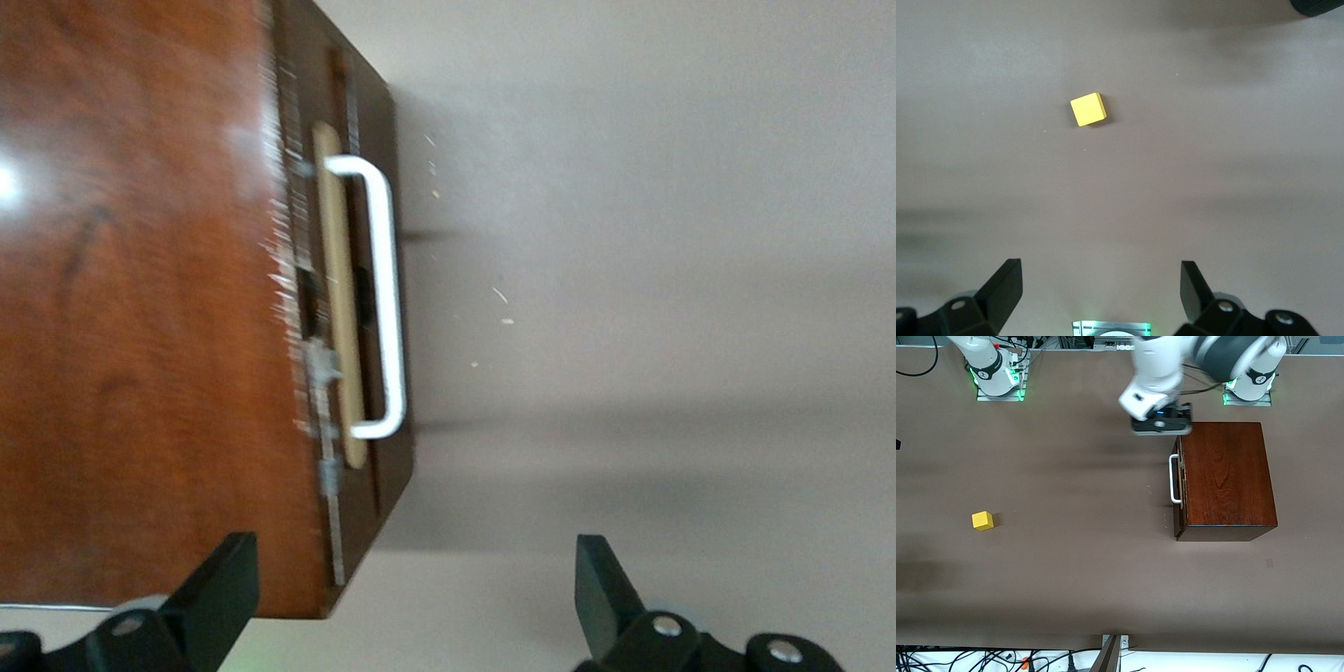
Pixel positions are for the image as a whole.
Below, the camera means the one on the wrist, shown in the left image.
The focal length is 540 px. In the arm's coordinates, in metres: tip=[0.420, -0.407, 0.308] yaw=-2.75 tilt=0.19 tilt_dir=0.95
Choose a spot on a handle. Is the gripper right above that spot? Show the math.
Handle: at (386, 293)
Going straight down, the gripper lands at: (497, 346)
Error right in the image ~ -0.052 m
Error up in the image ~ 0.061 m
Image right, in the arm's axes = (cos(yaw), sin(yaw)) = (cos(-2.75), sin(-2.75)) = (-0.924, -0.382)
Image up, in the arm's axes = (-sin(yaw), cos(yaw)) = (0.382, -0.924)
Move = error right * image right + error up * image up = -0.052 * (-0.924, -0.382) + 0.061 * (0.382, -0.924) = (0.071, -0.037) m
Goal = tip + move = (0.420, -0.407) + (0.071, -0.037) = (0.491, -0.444) m
Distance to move = sqrt(0.071**2 + (-0.037)**2) = 0.080 m
Lined up (within 0.02 m)? 0.080 >= 0.02, so no
